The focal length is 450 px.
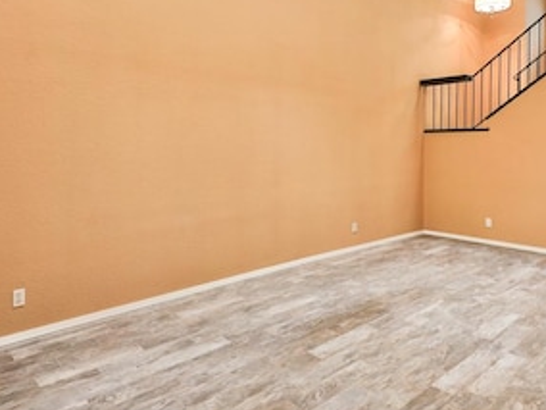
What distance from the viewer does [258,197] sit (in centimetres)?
468

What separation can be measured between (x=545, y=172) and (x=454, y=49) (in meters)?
2.69

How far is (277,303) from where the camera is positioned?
159 inches

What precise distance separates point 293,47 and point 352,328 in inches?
117

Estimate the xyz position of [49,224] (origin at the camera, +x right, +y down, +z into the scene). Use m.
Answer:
(-1.57, 0.09, 3.40)

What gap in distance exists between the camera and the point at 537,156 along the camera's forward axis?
5604 mm

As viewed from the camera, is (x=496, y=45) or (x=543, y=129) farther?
(x=496, y=45)

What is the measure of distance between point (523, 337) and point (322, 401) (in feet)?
5.53

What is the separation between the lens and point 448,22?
6.87 m

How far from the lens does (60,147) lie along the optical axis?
3386 mm

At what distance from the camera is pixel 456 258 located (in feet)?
17.8

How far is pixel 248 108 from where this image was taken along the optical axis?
4467mm

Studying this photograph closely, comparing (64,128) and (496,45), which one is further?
(496,45)

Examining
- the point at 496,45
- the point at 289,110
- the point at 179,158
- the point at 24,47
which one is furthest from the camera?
the point at 496,45

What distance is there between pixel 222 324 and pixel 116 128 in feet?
5.69

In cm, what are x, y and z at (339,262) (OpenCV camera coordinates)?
(79, 60, 529)

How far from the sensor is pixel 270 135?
4.70m

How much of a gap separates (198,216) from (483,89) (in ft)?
19.0

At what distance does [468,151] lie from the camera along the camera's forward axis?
6.21 metres

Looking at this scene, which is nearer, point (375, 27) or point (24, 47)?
point (24, 47)

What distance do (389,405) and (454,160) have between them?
4.69m

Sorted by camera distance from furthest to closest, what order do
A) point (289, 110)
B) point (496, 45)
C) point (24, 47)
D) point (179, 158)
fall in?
point (496, 45) → point (289, 110) → point (179, 158) → point (24, 47)

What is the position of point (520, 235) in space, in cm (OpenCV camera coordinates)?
(333, 36, 591)
